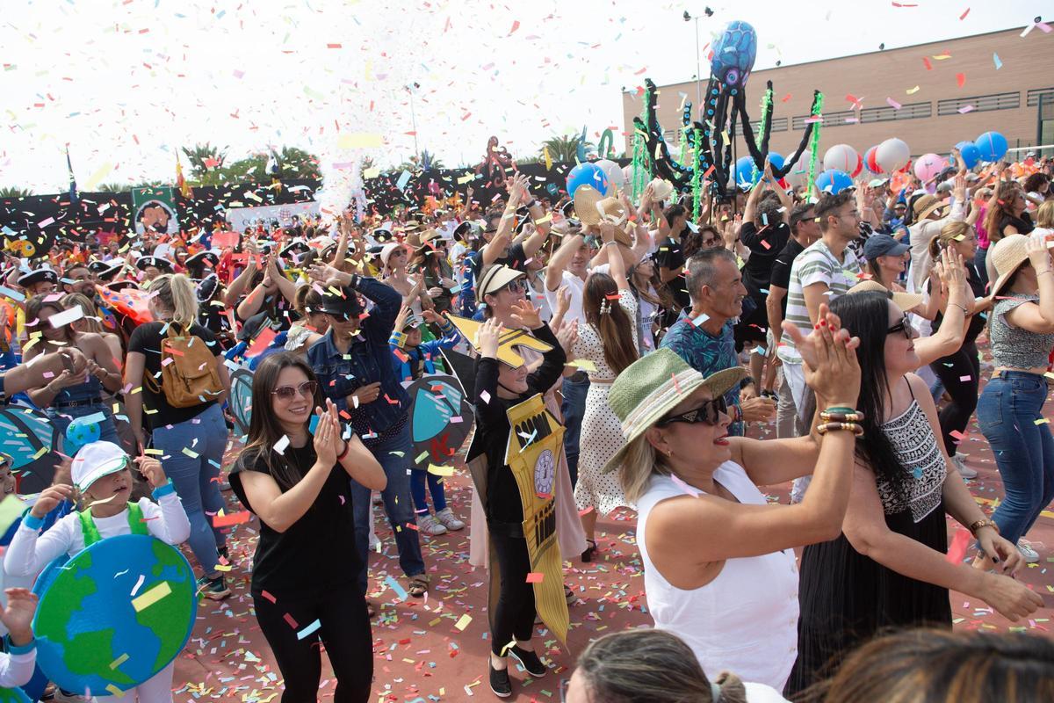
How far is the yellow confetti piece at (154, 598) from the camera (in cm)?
326.0
